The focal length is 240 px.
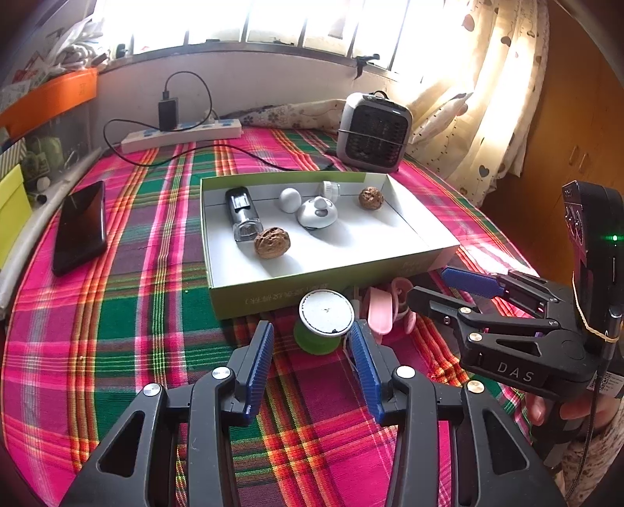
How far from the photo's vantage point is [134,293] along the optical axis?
152 mm

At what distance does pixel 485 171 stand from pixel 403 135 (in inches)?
26.33

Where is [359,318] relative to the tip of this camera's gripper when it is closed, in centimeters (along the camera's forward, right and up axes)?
(3.4, 3.4, -0.2)

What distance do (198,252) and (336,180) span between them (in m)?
0.180

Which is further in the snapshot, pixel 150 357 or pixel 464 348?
pixel 150 357

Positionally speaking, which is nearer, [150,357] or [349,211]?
[150,357]

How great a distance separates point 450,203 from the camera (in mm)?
386

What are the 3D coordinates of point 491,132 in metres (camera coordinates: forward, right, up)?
(0.600, 0.668, 0.493)

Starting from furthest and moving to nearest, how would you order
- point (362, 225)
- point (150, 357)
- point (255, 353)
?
point (362, 225)
point (150, 357)
point (255, 353)

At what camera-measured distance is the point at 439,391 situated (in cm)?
6.8

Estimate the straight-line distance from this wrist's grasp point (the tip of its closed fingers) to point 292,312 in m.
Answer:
0.044

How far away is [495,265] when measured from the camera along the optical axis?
276 mm

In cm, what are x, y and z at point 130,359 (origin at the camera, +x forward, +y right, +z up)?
(11.8, -12.2, -6.3)

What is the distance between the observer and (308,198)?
0.277 metres

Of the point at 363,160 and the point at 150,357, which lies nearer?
the point at 150,357

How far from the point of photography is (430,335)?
177 millimetres

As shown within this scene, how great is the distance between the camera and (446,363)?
159mm

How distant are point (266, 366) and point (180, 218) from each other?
0.197 metres

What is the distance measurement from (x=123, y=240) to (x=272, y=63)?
51.8cm

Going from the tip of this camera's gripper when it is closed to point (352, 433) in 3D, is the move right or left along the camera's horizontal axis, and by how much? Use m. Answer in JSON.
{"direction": "right", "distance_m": 0.025}

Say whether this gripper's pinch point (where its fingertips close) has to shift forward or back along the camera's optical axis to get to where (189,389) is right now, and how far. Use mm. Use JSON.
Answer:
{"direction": "back", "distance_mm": 60}

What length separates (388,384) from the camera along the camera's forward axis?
0.072 metres

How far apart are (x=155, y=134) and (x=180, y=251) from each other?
33.7 cm

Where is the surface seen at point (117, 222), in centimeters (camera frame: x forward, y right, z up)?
(20.1, -21.6, 4.8)

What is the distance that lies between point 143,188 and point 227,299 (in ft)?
0.779

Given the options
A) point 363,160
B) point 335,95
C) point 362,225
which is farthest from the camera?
point 335,95

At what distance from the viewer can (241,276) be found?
0.600 feet
